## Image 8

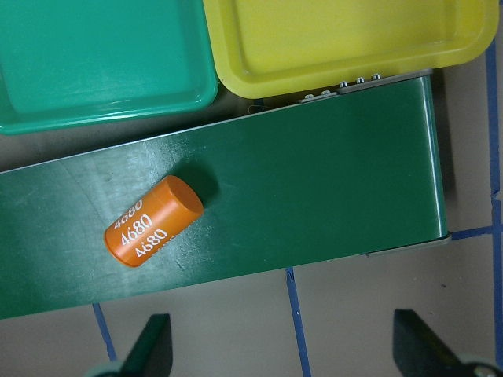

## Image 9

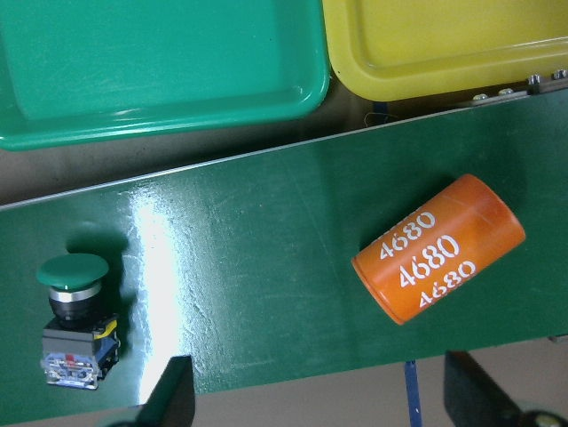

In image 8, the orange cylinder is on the left.
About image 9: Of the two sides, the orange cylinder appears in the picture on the right.
